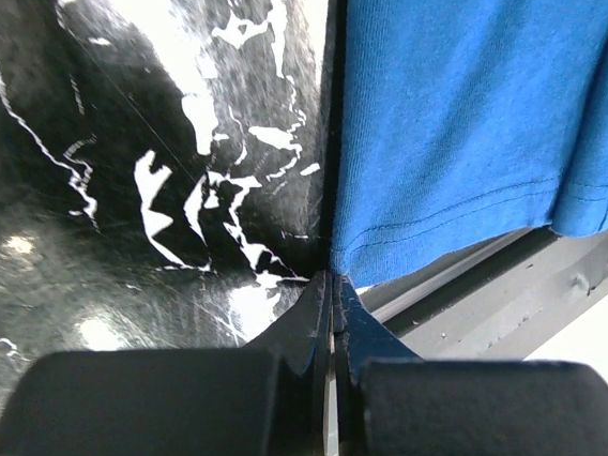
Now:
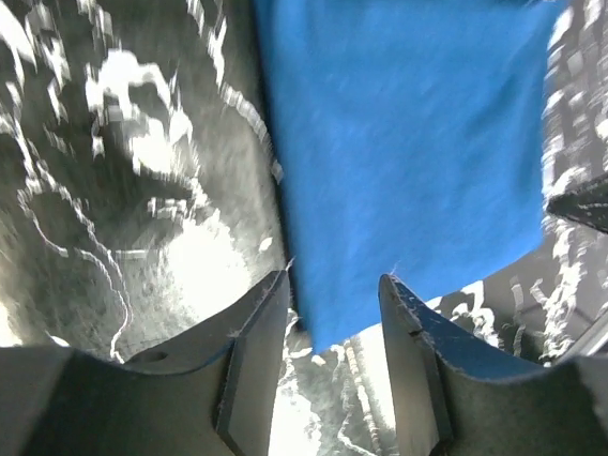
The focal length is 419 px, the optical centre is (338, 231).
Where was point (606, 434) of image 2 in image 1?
on the gripper
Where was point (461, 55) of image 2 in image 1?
out of view
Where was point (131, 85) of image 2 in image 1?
out of view
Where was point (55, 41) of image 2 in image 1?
out of view
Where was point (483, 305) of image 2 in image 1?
out of view
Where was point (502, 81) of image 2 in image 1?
out of view
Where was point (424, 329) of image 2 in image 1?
on the gripper
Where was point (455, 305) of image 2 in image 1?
out of view
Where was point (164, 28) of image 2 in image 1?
out of view
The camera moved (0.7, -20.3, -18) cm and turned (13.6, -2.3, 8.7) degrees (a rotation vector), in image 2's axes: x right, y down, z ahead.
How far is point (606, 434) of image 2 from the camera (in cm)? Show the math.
Match in image 1: it moves with the camera, so can't triangulate
Estimated depth ≈ 3.1 cm
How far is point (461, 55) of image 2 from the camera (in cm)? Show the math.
Match in image 1: out of view, so can't triangulate
Estimated depth ≈ 25.5 cm
